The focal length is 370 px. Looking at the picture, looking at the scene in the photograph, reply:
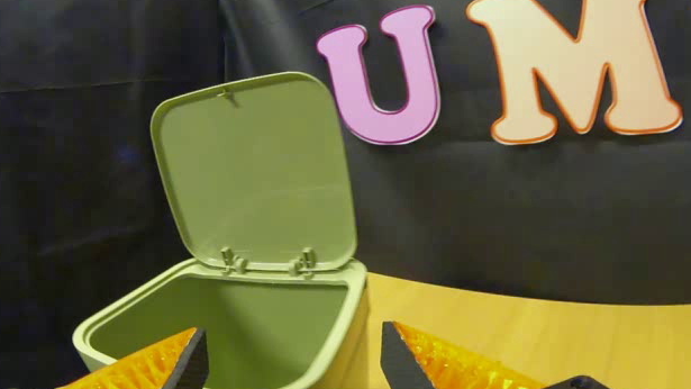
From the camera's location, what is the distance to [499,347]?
1.733 feet

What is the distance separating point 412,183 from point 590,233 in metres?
0.397

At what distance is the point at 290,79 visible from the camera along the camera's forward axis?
10.87 inches

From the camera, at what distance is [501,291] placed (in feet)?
2.304

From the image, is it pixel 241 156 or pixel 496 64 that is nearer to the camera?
pixel 241 156

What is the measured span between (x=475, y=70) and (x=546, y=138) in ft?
0.640

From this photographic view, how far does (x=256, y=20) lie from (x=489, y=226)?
0.837 m

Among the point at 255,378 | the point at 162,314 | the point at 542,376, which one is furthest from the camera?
the point at 542,376

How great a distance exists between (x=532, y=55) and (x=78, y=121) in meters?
1.009

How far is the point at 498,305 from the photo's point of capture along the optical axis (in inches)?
26.15

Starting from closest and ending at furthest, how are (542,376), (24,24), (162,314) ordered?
(162,314)
(542,376)
(24,24)

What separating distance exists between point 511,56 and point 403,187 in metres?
0.390

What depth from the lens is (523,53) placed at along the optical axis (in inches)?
22.55

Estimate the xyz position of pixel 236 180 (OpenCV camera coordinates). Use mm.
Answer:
(-93, -15, 309)

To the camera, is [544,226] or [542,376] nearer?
[542,376]

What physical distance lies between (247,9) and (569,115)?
867 mm

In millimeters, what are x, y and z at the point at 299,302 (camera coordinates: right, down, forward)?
(-39, 111, 321)

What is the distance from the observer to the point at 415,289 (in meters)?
0.801

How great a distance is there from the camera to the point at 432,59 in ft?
2.268

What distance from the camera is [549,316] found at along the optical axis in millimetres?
577

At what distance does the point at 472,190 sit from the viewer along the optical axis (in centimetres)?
70.8

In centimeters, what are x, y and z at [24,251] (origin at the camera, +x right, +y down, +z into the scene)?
(-80.0, 16.5, 66.0)

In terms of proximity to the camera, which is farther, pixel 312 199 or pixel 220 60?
pixel 220 60
